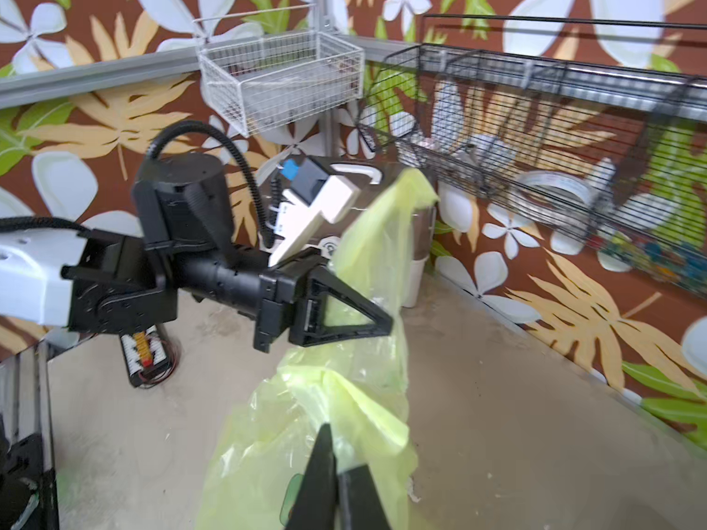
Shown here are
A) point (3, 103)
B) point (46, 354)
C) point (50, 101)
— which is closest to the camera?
point (3, 103)

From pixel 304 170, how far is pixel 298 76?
42.9cm

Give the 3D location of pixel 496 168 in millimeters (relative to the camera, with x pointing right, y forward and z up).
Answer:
(234, 533, 149)

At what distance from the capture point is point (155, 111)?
54.3cm

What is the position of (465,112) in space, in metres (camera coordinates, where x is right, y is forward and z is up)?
(0.184, 0.530, 0.235)

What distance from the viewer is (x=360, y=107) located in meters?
0.708

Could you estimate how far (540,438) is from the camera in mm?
468

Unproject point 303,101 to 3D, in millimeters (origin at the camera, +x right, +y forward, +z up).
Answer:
(-91, 559, 276)

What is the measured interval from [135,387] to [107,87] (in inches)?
18.42

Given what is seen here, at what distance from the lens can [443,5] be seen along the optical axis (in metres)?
0.480

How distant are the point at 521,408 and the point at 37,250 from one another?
60.5 cm

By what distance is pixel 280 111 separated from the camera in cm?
52.9

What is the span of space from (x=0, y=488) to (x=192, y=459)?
21.5cm

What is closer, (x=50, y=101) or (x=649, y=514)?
(x=649, y=514)

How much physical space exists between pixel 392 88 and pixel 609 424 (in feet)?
2.071

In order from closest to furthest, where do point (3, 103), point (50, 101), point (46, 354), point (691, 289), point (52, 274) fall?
point (52, 274)
point (691, 289)
point (3, 103)
point (50, 101)
point (46, 354)

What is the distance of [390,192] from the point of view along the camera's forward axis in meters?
0.189

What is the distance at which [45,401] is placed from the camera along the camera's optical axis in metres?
0.504

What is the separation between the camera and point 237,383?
529 mm

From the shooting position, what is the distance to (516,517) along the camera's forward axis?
15.80 inches

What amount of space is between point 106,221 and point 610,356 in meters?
0.905

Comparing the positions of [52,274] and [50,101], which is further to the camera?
[50,101]

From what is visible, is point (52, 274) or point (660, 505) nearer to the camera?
point (52, 274)
